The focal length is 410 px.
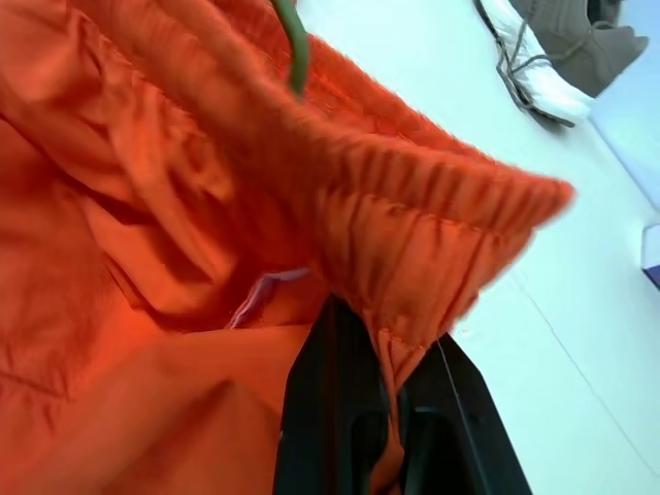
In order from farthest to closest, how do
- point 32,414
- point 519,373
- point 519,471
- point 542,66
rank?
point 542,66, point 519,373, point 32,414, point 519,471

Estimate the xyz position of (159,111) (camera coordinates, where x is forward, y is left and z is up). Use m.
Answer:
(0.114, 0.047, 0.038)

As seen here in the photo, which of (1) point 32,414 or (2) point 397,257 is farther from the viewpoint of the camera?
(1) point 32,414

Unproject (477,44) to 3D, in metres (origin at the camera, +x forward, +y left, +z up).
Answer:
(0.487, -0.183, 0.245)

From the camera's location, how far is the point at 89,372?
5.43 inches

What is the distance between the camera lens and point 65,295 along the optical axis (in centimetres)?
14.2

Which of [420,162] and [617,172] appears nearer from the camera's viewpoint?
[420,162]

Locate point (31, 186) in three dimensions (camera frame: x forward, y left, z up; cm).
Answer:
(13.7, 10.1, 2.1)

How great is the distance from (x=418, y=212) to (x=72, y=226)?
0.444 feet

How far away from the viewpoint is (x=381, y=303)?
0.213 feet

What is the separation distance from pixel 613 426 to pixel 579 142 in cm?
38.2

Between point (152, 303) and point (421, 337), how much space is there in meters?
0.113

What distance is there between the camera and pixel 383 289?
64 millimetres

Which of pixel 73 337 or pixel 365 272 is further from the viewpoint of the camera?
pixel 73 337

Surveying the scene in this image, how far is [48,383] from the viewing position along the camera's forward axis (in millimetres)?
130

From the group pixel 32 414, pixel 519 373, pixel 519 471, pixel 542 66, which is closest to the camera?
pixel 519 471

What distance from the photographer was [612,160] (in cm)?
59.8

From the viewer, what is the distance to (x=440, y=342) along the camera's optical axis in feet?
0.213

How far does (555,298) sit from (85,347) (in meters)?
0.355

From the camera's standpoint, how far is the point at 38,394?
127mm

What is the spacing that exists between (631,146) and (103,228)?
0.691 m

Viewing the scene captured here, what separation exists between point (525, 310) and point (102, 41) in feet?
1.053

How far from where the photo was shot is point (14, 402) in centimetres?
12.4
